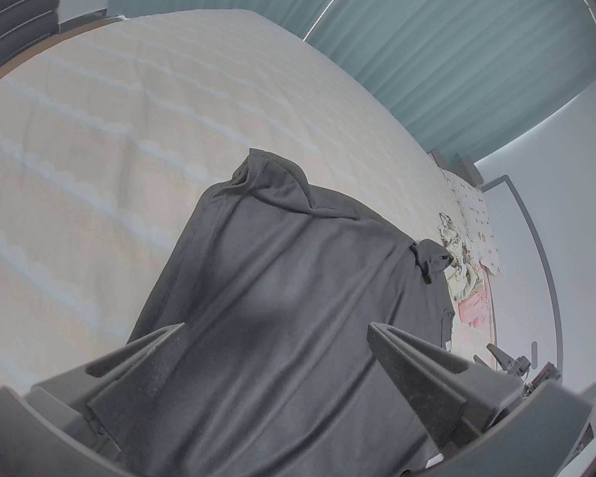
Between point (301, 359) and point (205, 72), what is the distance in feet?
1.36

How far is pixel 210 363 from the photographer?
0.12 meters

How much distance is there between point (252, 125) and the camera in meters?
0.24

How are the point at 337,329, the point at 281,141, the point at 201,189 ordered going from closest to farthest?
the point at 201,189, the point at 337,329, the point at 281,141

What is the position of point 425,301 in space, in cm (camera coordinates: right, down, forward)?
(25.4, 12.4, 34.9)

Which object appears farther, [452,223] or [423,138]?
[423,138]

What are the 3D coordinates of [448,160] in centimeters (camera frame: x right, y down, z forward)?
(140.1, -69.8, 150.8)

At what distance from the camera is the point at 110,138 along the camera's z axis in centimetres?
12.5

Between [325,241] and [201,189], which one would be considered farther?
[325,241]

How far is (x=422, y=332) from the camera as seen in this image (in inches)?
12.11

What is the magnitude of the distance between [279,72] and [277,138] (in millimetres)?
265

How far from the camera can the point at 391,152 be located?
1.876ft

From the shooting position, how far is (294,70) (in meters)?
0.43

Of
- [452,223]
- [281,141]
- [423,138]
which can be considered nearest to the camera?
[281,141]

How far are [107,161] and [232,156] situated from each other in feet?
0.43

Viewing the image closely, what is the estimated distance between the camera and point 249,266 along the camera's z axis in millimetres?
170

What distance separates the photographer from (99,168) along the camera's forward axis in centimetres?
11.4

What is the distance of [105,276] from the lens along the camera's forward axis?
100mm

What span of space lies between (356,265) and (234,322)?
17.0 cm

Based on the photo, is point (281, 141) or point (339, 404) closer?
point (339, 404)

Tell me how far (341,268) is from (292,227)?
0.262 ft

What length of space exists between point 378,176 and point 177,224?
41.3 cm

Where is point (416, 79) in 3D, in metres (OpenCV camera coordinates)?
(0.835, -1.056, 0.996)
